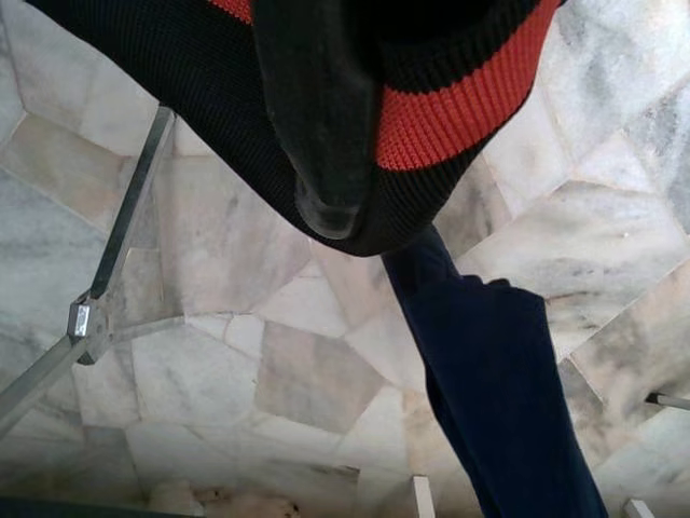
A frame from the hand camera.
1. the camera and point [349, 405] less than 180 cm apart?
yes
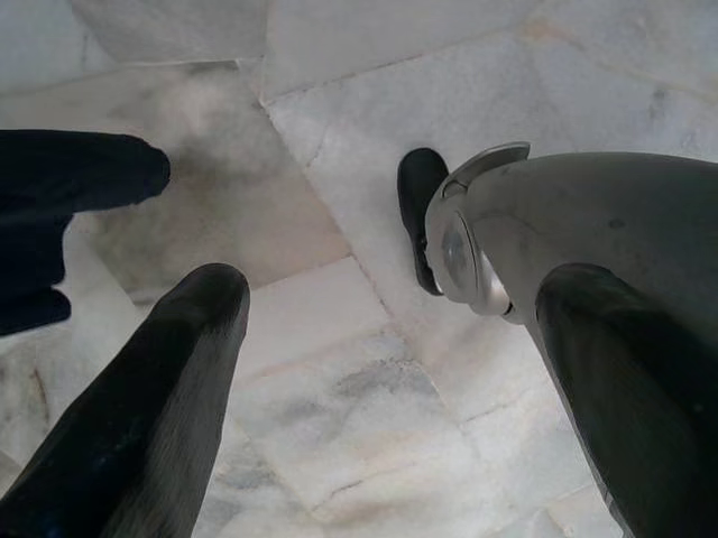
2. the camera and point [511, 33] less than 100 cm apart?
yes
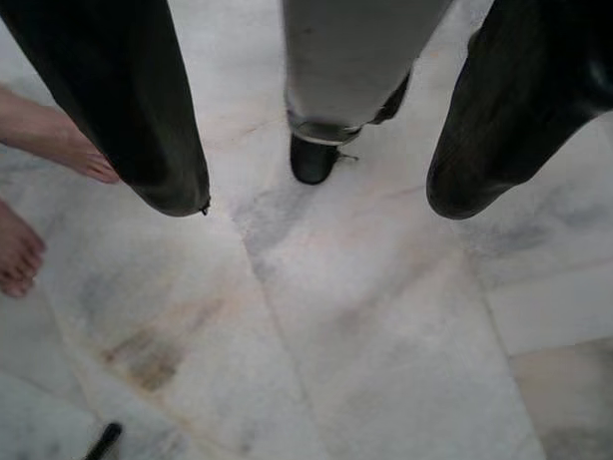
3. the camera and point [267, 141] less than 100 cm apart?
yes
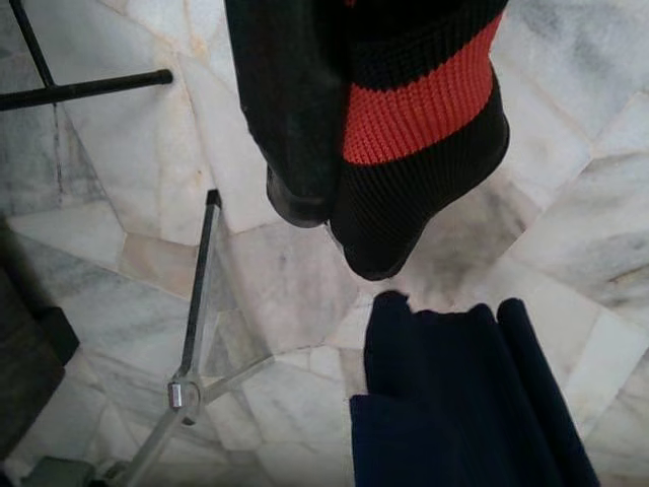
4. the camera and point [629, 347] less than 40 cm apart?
no
